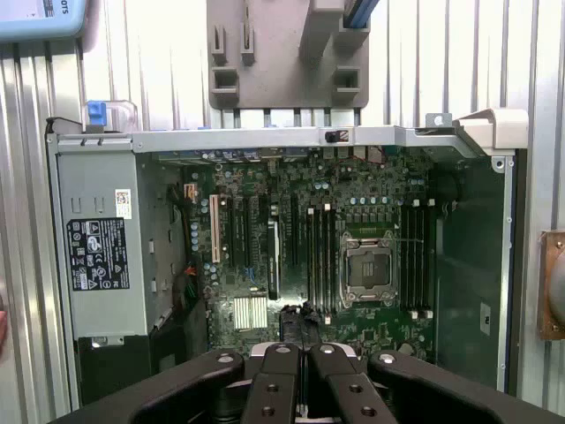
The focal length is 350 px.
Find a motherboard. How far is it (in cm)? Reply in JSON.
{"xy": [324, 230], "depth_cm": 28.9}
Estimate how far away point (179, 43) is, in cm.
25.1
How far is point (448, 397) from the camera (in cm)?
8.4
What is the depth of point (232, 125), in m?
0.258
